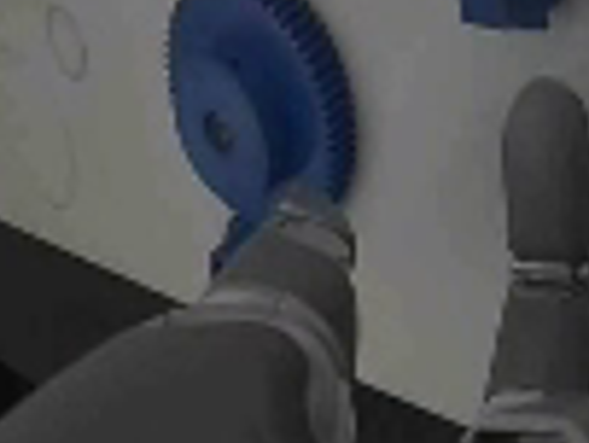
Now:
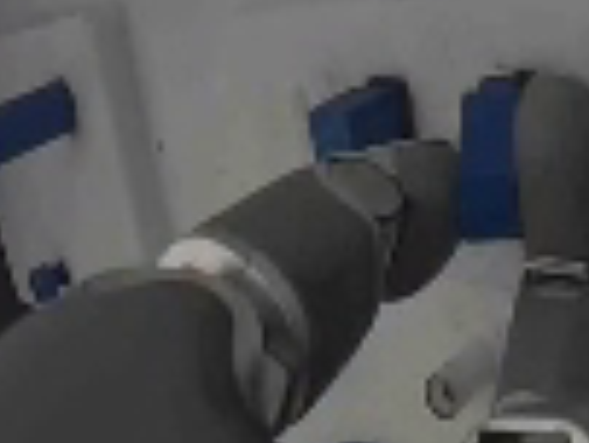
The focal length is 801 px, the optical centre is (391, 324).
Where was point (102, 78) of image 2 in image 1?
out of view
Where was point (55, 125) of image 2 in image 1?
out of view
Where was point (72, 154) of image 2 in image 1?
out of view
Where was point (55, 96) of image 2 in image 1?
out of view
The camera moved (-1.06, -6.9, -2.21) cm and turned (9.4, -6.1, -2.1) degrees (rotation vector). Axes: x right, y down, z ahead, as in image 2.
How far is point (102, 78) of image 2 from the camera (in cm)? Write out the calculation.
In image 1: out of view, so can't triangulate
Estimated depth ~ 22.9 cm
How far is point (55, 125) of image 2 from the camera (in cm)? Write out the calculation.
In image 1: out of view, so can't triangulate
Estimated depth ~ 24.2 cm
